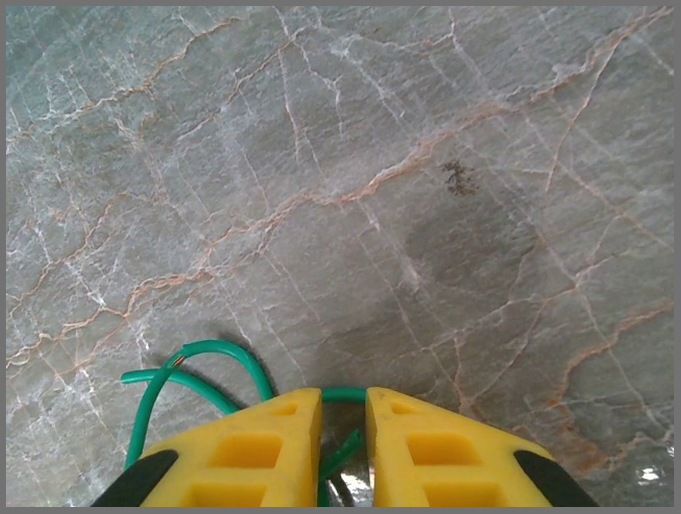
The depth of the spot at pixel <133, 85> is 11.1 centimeters.
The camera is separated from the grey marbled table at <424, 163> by 9.0 centimeters.
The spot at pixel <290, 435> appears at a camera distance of 6.9 centimeters.
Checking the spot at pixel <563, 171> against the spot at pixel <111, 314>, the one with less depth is the spot at pixel <563, 171>.
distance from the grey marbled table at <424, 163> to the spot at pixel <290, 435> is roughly 6.1 centimeters
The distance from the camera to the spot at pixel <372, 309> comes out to 9.4 centimeters.
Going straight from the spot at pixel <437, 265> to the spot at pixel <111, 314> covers 9.2 centimeters.
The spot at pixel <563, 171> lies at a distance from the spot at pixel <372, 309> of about 4.9 centimeters.
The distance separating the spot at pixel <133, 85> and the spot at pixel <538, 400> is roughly 12.8 centimeters.
